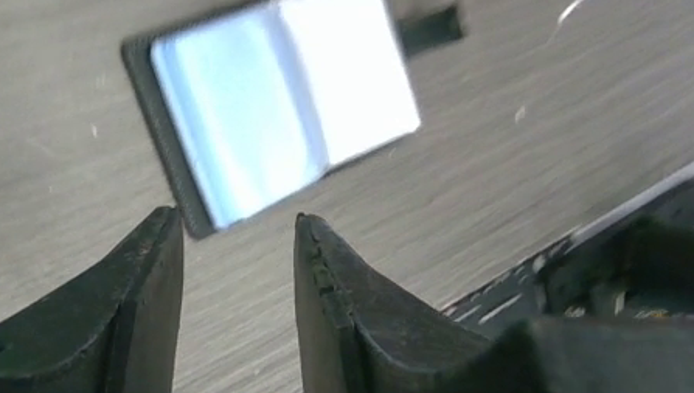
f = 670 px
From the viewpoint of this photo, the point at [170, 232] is 5.1 in away.
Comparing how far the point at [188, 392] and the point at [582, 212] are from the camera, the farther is the point at [582, 212].
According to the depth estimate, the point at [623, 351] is 1.5 in from the camera.
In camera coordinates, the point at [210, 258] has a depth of 13.4 in.
